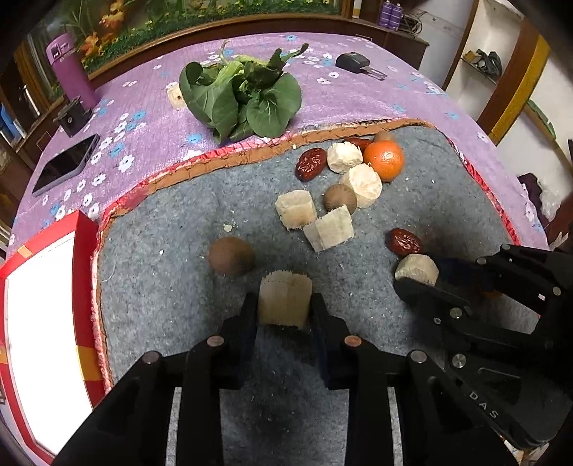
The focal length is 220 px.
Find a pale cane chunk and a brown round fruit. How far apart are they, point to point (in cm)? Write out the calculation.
Pale cane chunk: pixel (285, 303), depth: about 10.3 cm
Brown round fruit: pixel (231, 255), depth: about 12.1 cm
Gap across the image: about 3.7 cm
Depth gap = 12.1 - 10.3 = 1.8 cm
Distance = sqrt(gap across the image^2 + depth gap^2) = sqrt(3.7^2 + 1.8^2) = 4.1 cm
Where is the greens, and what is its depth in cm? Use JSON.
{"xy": [244, 97], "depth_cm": 17.7}
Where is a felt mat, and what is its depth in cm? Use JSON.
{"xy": [161, 287], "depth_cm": 12.8}
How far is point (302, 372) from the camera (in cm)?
11.0
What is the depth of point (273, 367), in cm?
11.1
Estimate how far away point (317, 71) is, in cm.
26.4
